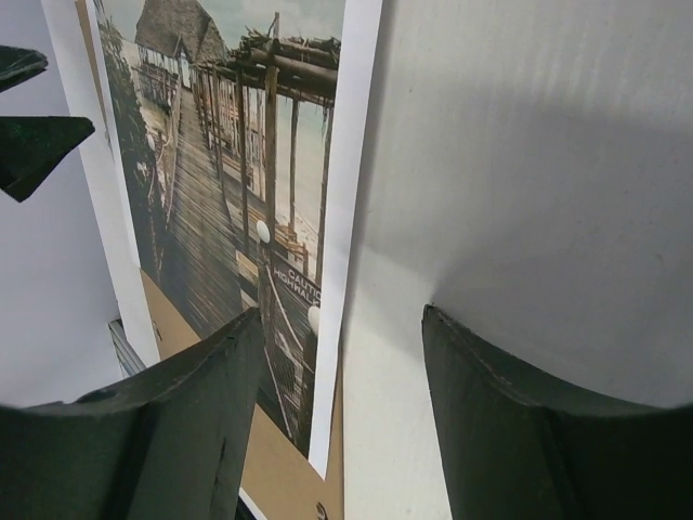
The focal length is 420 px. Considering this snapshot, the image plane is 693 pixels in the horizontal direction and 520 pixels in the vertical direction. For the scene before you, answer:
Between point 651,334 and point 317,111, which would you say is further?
point 317,111

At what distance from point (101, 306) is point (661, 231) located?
2.390 feet

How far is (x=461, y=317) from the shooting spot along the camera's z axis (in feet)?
0.483

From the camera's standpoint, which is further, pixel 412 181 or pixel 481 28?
pixel 412 181

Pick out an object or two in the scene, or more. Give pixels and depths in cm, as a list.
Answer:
- board (282, 477): 30.5 cm

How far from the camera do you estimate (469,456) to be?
9.3 cm

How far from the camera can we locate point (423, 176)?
0.463ft

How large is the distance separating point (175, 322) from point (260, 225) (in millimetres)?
208

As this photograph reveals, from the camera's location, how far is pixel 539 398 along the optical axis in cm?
7.1

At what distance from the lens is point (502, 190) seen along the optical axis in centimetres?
12.4

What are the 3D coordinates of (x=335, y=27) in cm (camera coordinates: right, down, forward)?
(-0.3, -8.1, 14.5)

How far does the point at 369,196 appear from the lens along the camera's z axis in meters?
0.161

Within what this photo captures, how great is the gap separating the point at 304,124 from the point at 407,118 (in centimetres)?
5.1

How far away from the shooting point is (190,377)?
0.084 m

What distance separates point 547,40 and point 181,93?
0.204 meters

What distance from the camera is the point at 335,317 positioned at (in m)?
0.198

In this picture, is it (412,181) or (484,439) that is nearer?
(484,439)

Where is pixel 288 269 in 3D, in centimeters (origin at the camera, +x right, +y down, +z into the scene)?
(-2.9, 0.4, 21.4)
